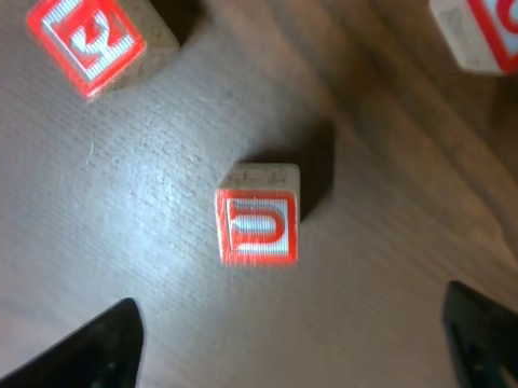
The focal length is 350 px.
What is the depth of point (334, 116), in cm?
14.2
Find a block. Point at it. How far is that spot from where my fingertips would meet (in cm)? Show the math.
Where the fingertips would meet: pixel (280, 320), depth ≈ 9.5 cm
Block: pixel (257, 194), depth ≈ 12.4 cm
Forward = object depth - fingertip depth = 12.4 - 9.5 = 2.9 cm
Right of the fingertips ≈ -0.8 cm
Down from the fingertips ≈ -3.4 cm
Straight-line distance = √(forward² + right² + down²) = √(2.9² + (-0.8)² + (-3.4)²) = 4.5 cm
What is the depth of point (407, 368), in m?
0.19
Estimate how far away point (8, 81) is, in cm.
14.8
